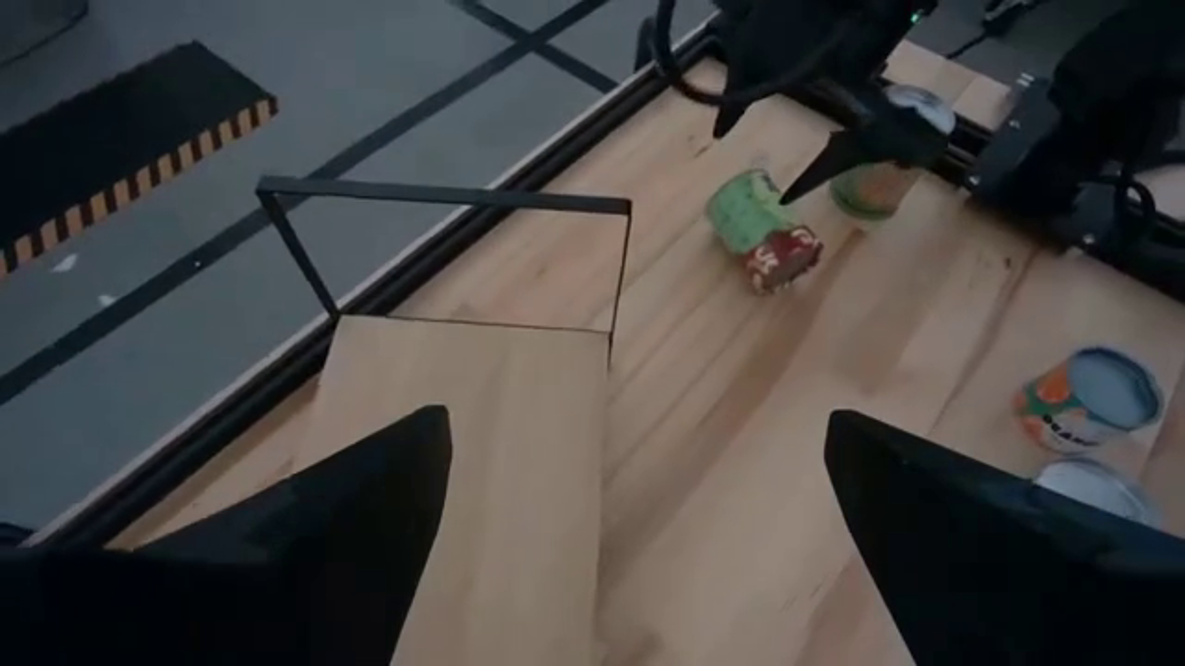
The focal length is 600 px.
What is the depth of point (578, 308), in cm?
50.3
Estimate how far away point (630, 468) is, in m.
0.43
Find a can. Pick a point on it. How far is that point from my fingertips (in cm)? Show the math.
Where the fingertips would meet: at (652, 443), depth ≈ 11.0 cm
Can: at (1093, 400), depth ≈ 41.8 cm
Ahead = object depth - fingertip depth = 41.8 - 11.0 = 30.8 cm
Right of the fingertips ≈ 34.0 cm
Down from the fingertips ≈ 2.4 cm
Distance = sqrt(ahead^2 + right^2 + down^2) = sqrt(30.8^2 + 34.0^2 + 2.4^2) = 45.9 cm
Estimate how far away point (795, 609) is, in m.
0.39
